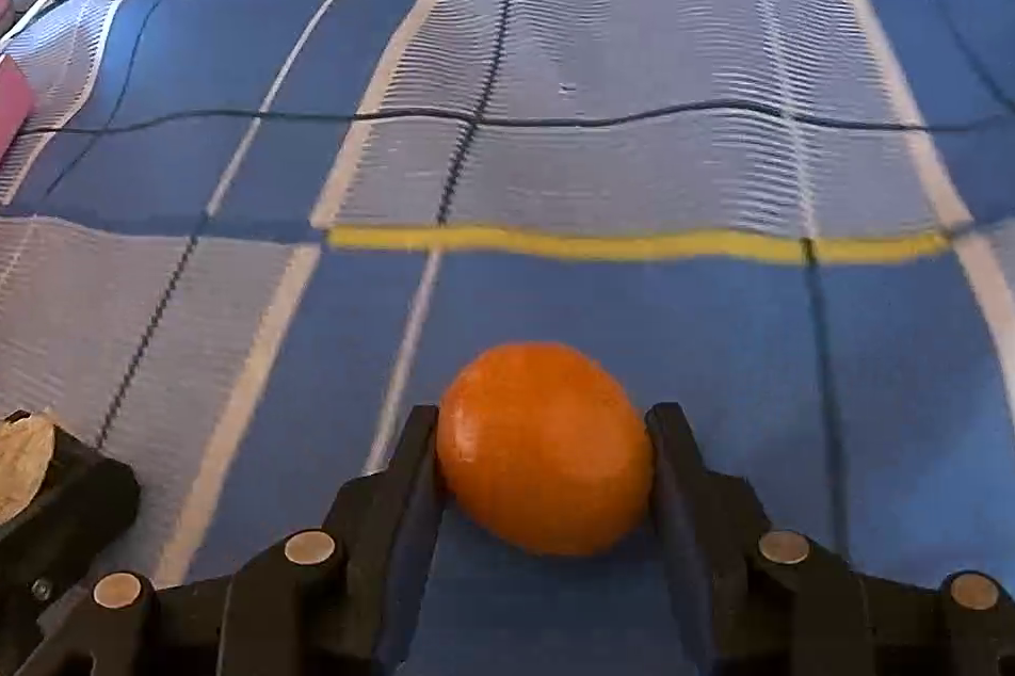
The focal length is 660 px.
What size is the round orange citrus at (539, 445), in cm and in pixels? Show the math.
Real size ≈ 3.9 cm
Endpoints: (462, 368), (627, 533)
Size in the image = √((627 - 462)² + (533 - 368)²) = 233 px
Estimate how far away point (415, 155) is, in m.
0.191
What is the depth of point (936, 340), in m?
0.123
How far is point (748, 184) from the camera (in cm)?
16.3
